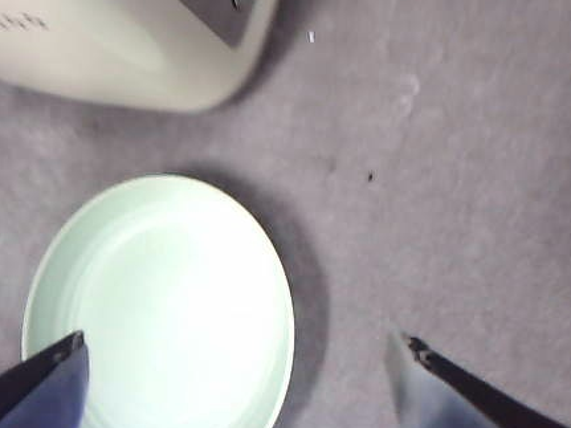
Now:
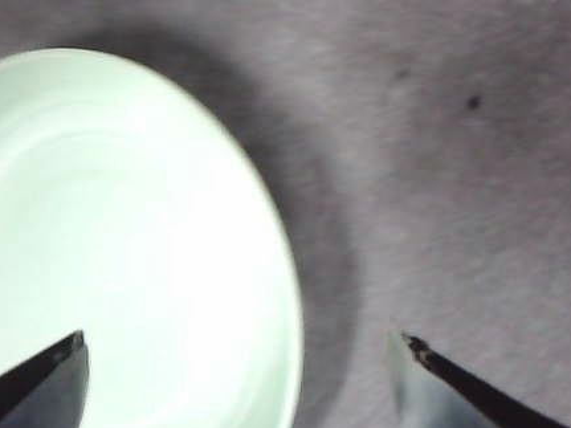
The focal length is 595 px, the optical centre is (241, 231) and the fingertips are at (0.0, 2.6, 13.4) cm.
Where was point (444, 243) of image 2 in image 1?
[368, 252]
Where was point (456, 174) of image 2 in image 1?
[368, 213]
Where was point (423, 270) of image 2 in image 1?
[360, 271]
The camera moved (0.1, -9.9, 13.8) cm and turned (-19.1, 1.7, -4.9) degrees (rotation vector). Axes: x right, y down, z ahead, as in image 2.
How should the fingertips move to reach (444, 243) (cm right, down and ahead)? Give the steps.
In image 1: (368, 252)
Lens distortion: small
Corrected for the turn = (368, 252) rotated by (19.1, -1.7, 4.9) degrees = (361, 60)
Disparity in y = 60 - 243 = -183 px
Pixels from centre = 60 - 231 = -171 px
Depth = (focal length * move down - pixels from centre * move ahead) / disparity = (595 * (-9.9) - (-171) * 13.8) / (-183) = (-5890.5 - (-2359.8)) / (-183) = -3530.7 / (-183) = 19.3 cm
Right of the camera = (x - centre x) * depth / focal length = (444 - 241) * 19.3 / 595 = 6.6 cm
Down from the camera = (y - centre y) * depth / focal length = (243 - 231) * 19.3 / 595 = 0.4 cm
Offset = (right, down, depth) - fingertips = (6.6, 0.4, 19.3) - (0.0, 2.6, 13.4) = (6.6, -2.2, 5.9) cm
If I closed now, would that point be between the fingertips? no
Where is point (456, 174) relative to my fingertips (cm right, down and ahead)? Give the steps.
In image 1: (368, 213)
Lens distortion: small
Corrected for the turn = (368, 213) rotated by (19.1, -1.7, 4.9) degrees = (367, 17)
Disparity in y = 17 - 174 = -157 px
Pixels from centre = 17 - 231 = -214 px
Depth = (focal length * move down - pixels from centre * move ahead) / disparity = (595 * (-9.9) - (-214) * 13.8) / (-157) = (-5890.5 - (-2953.2)) / (-157) = -2937.3 / (-157) = 18.7 cm
Right of the camera = (x - centre x) * depth / focal length = (456 - 241) * 18.7 / 595 = 6.8 cm
Down from the camera = (y - centre y) * depth / focal length = (174 - 231) * 18.7 / 595 = -1.8 cm
Offset = (right, down, depth) - fingertips = (6.8, -1.8, 18.7) - (0.0, 2.6, 13.4) = (6.8, -4.4, 5.3) cm
If I closed now, would that point be between the fingertips? no
